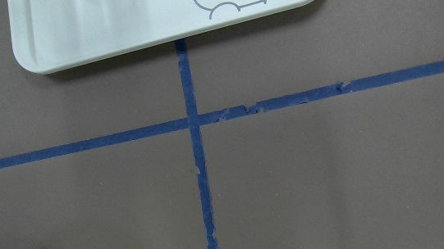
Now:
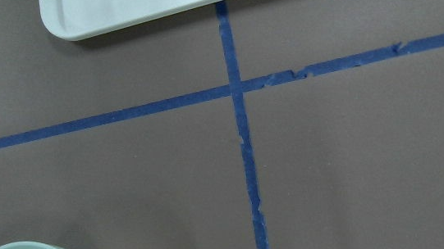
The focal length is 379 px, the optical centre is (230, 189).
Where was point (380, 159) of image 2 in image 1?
[323, 190]
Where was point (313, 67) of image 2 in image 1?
[264, 103]
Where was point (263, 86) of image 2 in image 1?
[218, 120]
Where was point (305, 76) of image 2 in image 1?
[257, 111]
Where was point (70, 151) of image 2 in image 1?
[41, 177]
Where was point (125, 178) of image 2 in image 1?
[91, 204]
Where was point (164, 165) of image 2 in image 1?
[127, 193]
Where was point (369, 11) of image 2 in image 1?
[315, 52]
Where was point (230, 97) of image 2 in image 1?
[188, 129]
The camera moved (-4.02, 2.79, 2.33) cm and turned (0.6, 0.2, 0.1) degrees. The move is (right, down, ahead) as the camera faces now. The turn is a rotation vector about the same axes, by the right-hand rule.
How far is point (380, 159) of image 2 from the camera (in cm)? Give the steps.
Match in image 1: (323, 190)
Lens distortion: small
Corrected for the turn = (323, 190) rotated by (-0.6, -0.2, -0.1) degrees = (322, 194)
Shift in x = 322 - 380 = -58 px
Pixels from centre = 322 - 230 = 92 px
Depth = (focal length * move right - pixels from centre * move ahead) / shift = (379 * (-4.02) - 92 * 2.33) / (-58) = (-1523.58 - 214.36) / (-58) = -1737.94 / (-58) = 30.0 cm
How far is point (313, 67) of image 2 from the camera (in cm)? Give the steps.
Match in image 1: (264, 103)
Lens distortion: small
Corrected for the turn = (264, 103) rotated by (-0.6, -0.2, -0.1) degrees = (262, 107)
Shift in x = 262 - 313 = -51 px
Pixels from centre = 262 - 230 = 32 px
Depth = (focal length * move right - pixels from centre * move ahead) / shift = (379 * (-4.02) - 32 * 2.33) / (-51) = (-1523.58 - 74.56) / (-51) = -1598.14 / (-51) = 31.3 cm
